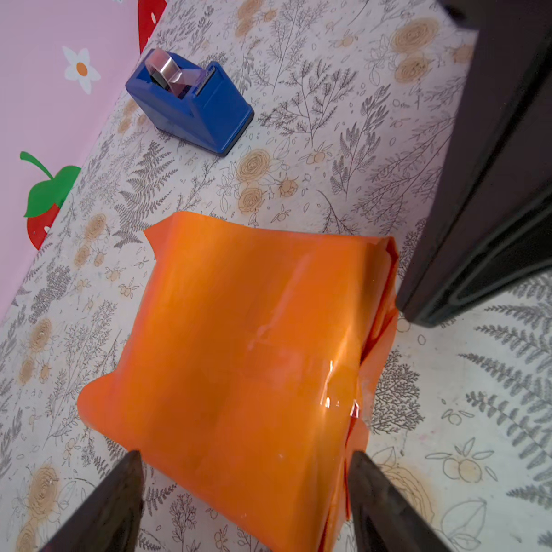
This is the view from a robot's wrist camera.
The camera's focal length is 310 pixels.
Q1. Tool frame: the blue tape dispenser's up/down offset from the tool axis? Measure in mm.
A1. up 107

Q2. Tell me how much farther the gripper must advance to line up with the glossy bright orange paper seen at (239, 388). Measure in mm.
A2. 57

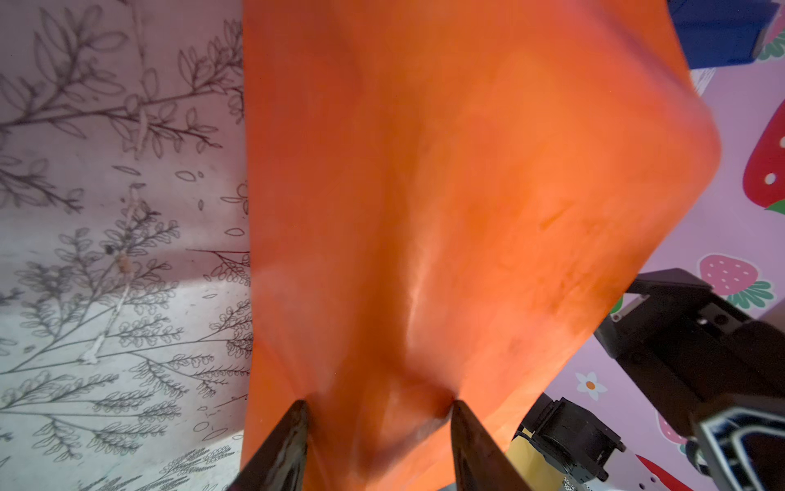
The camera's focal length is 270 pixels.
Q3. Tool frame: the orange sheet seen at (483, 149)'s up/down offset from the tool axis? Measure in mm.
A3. up 82

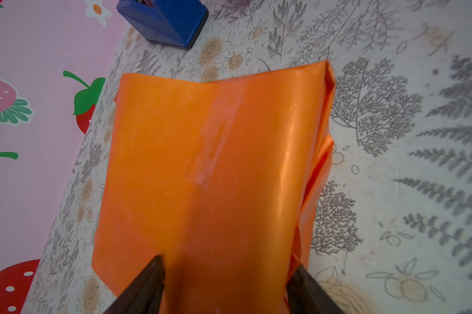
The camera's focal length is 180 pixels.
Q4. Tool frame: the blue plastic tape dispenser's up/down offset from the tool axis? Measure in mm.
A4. up 141

